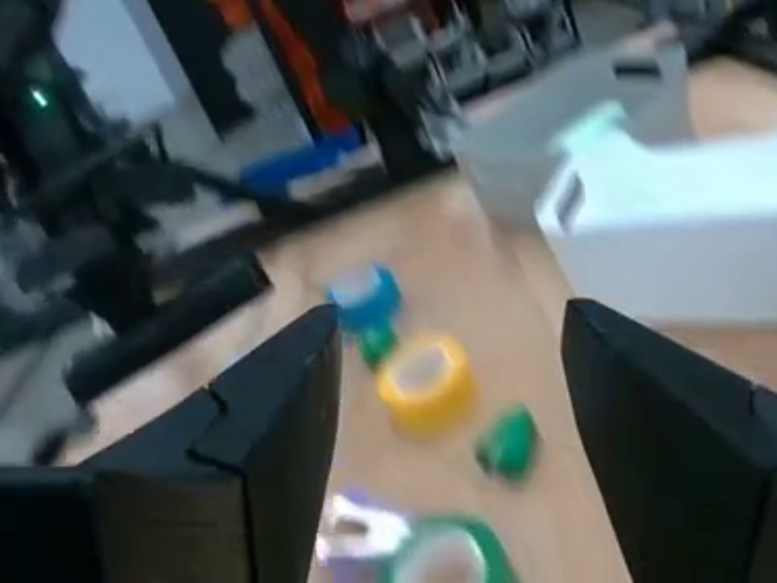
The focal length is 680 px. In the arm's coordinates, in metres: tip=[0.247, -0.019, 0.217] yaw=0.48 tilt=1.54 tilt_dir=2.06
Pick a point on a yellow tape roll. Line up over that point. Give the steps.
Yellow tape roll: pixel (428, 384)
Where the gripper would land: below the picture
Gap right in the picture ~ -0.073 m
Gap up in the picture ~ 0.284 m
Picture right, in the arm's axes = (cos(yaw), sin(yaw)) = (cos(0.48), sin(0.48)) = (0.887, 0.462)
Picture up, in the arm's axes = (-sin(yaw), cos(yaw)) = (-0.462, 0.887)
Move = gap right * picture right + gap up * picture up = -0.073 * (0.887, 0.462) + 0.284 * (-0.462, 0.887) = (-0.196, 0.218) m
New position = tip + move = (0.247, -0.019) + (-0.196, 0.218) = (0.051, 0.199) m
Length of the move = sqrt((-0.196)**2 + 0.218**2) = 0.293 m
Already lined up (within 0.02 m)? 0.293 >= 0.02, so no
